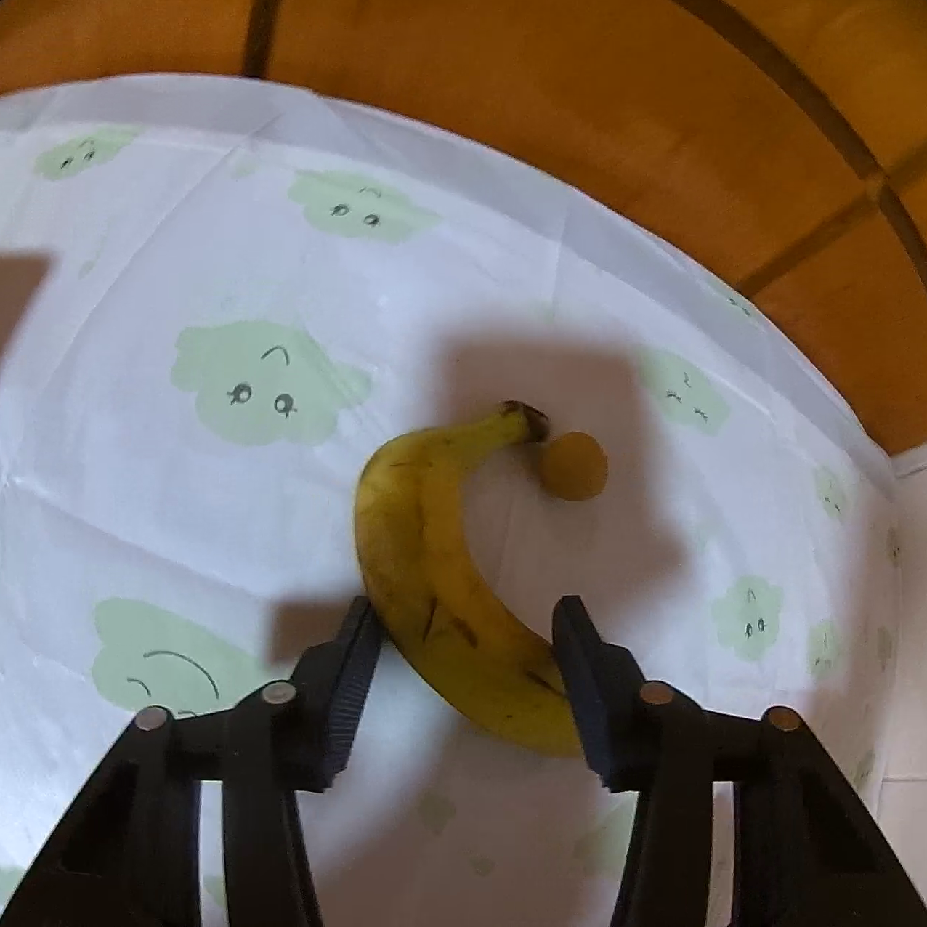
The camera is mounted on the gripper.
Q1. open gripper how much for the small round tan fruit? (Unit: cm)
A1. About 2.7cm

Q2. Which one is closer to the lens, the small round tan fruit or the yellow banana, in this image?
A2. The yellow banana

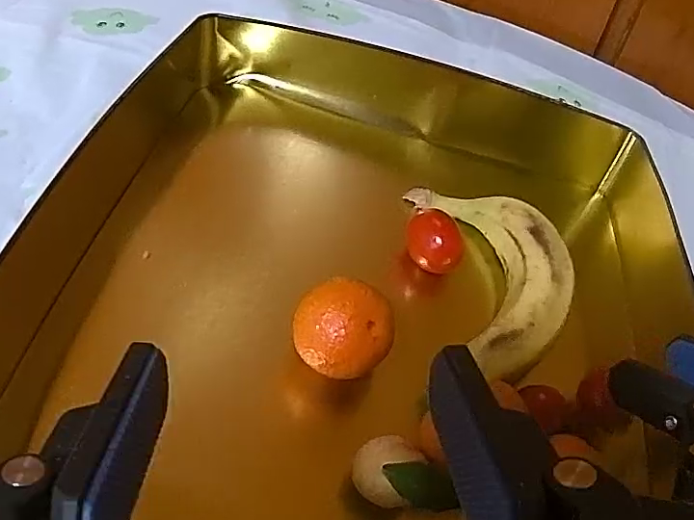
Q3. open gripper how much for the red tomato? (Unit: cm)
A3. About 2.7cm

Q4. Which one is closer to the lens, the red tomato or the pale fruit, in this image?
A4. The pale fruit

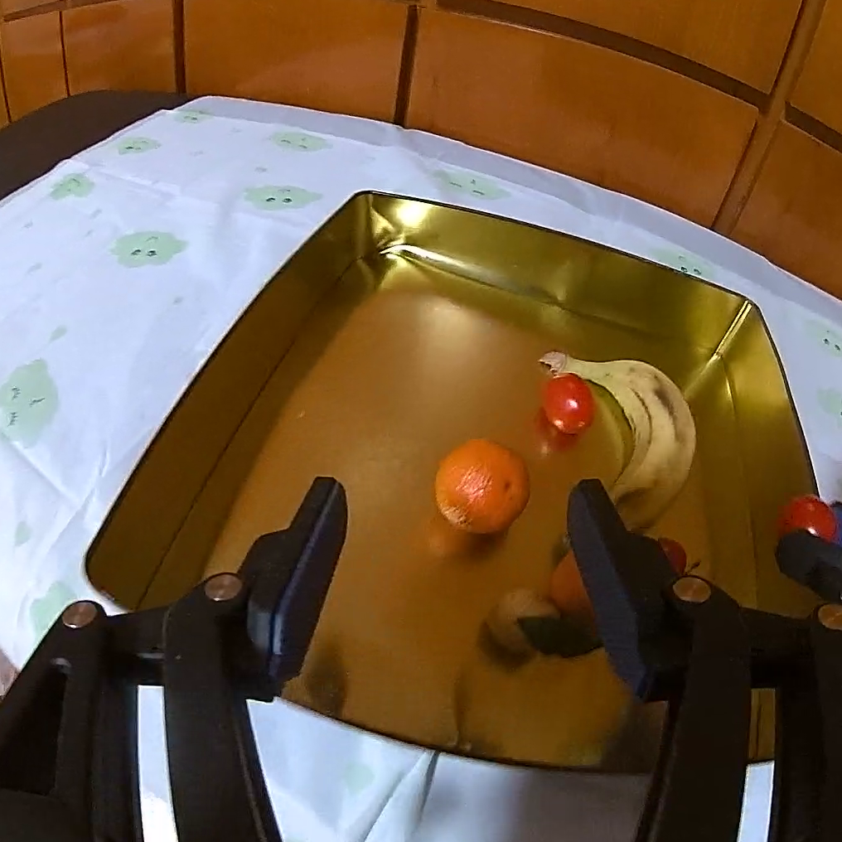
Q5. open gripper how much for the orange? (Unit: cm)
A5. About 3.9cm

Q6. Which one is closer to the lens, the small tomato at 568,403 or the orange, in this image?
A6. The orange

